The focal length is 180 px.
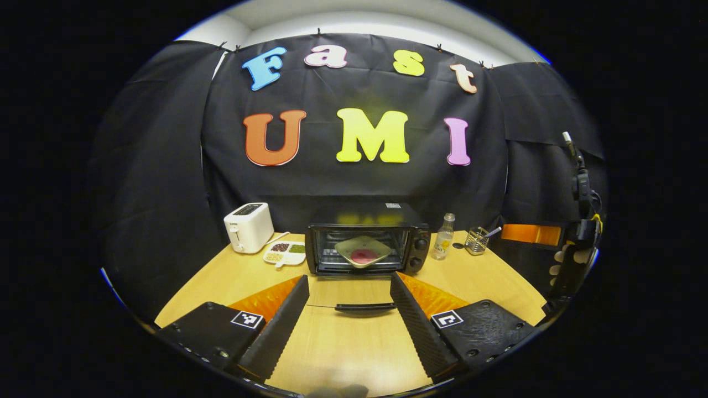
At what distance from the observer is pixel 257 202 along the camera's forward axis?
73.9cm

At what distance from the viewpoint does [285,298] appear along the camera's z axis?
9.9 centimetres

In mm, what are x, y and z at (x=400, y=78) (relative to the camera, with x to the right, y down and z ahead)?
(246, -719, 655)

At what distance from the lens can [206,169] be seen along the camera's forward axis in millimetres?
626

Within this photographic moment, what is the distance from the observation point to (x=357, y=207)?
57.4 cm

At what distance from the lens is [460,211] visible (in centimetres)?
81.9

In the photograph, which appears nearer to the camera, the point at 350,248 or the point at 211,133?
the point at 350,248

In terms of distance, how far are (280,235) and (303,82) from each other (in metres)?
0.806

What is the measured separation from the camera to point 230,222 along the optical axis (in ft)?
1.594

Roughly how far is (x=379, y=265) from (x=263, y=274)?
1.146 ft

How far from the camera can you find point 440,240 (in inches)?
20.13

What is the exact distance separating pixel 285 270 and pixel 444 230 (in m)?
0.521

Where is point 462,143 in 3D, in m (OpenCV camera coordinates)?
(0.561, -0.345, 0.722)

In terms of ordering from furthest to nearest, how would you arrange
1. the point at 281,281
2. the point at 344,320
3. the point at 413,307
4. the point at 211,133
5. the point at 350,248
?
the point at 211,133, the point at 350,248, the point at 281,281, the point at 344,320, the point at 413,307

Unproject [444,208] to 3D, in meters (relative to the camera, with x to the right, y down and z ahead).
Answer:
(0.470, 0.031, 0.813)

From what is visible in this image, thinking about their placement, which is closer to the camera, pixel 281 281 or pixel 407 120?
pixel 281 281

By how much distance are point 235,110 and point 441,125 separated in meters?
1.022

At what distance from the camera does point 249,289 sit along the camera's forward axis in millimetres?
369

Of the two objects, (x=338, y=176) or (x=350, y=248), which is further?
(x=338, y=176)

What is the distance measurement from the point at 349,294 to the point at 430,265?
0.284 m

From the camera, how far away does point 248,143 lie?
0.666m

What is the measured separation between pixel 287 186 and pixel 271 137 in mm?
266

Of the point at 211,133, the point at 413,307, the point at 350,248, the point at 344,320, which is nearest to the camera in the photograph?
the point at 413,307
